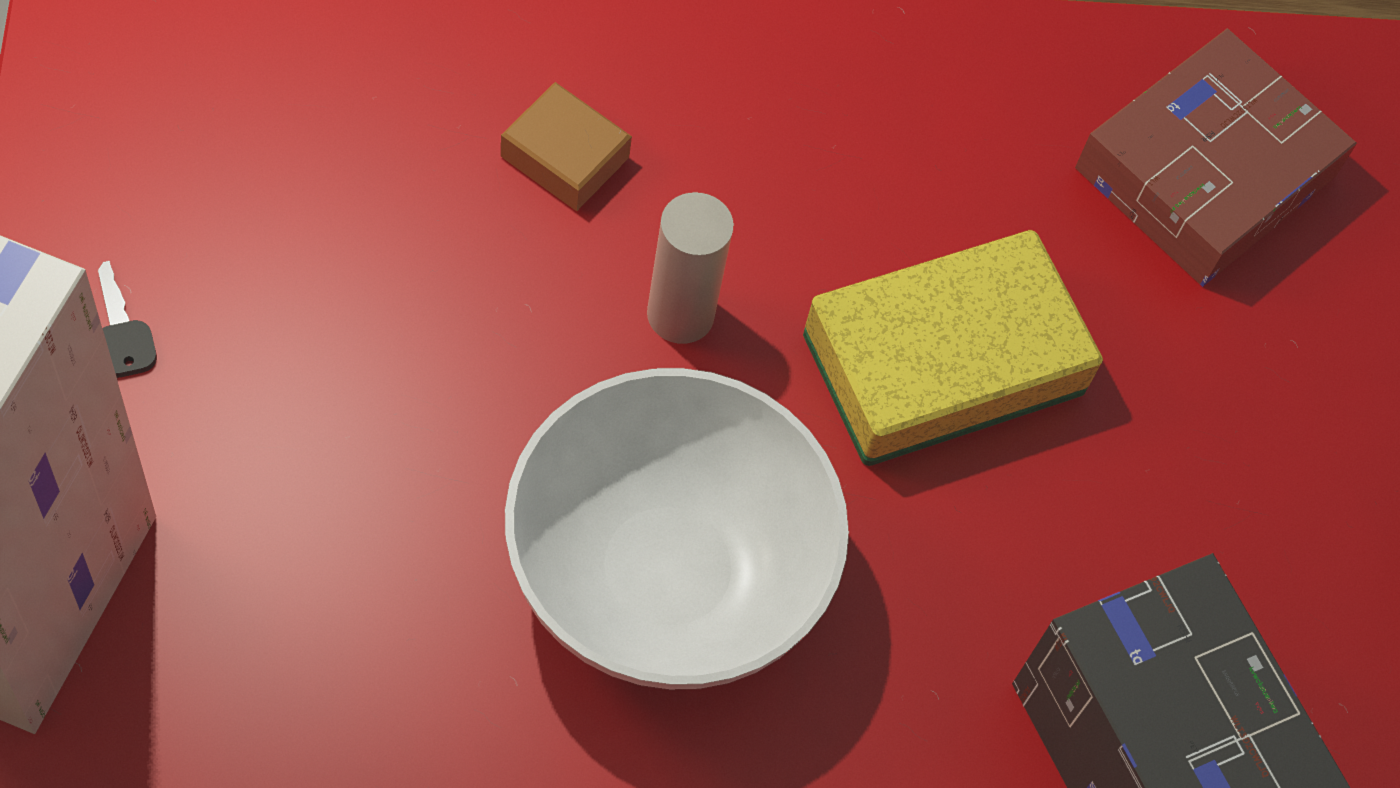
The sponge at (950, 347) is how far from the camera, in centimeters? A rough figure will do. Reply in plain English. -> Along the camera's viewing axis, the sponge at (950, 347) is 87 cm out.
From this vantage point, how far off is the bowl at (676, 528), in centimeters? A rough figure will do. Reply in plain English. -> The z-distance from the camera to the bowl at (676, 528) is 85 cm.
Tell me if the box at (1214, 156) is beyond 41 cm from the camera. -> Yes.
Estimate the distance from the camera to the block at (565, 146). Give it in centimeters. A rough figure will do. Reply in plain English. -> The camera is separated from the block at (565, 146) by 91 cm.
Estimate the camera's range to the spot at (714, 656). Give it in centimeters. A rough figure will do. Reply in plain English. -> Relative to the camera, the spot at (714, 656) sits at a depth of 82 cm.
